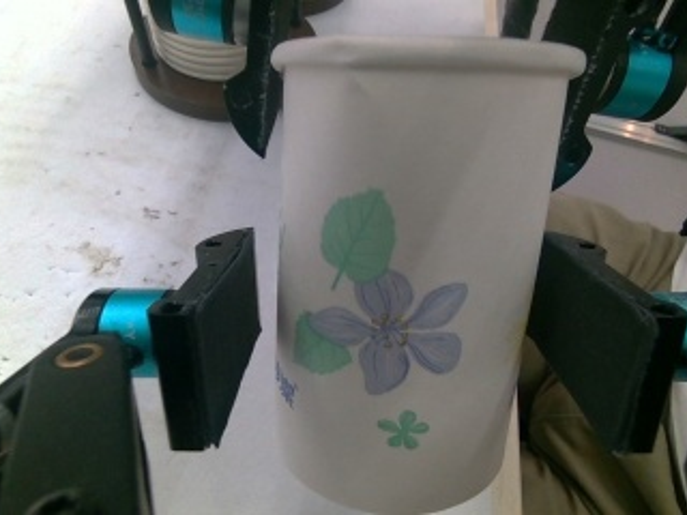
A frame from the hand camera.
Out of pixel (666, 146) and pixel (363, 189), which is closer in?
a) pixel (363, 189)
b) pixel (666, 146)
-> a) pixel (363, 189)
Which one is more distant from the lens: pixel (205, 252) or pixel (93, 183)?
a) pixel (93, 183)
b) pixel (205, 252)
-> a) pixel (93, 183)
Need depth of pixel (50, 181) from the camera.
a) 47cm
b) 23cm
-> b) 23cm
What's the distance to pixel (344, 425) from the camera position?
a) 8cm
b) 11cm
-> a) 8cm
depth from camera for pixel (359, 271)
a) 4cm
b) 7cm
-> b) 7cm
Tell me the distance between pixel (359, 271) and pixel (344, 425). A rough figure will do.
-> 3cm
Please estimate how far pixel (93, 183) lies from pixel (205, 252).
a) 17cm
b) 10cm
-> a) 17cm
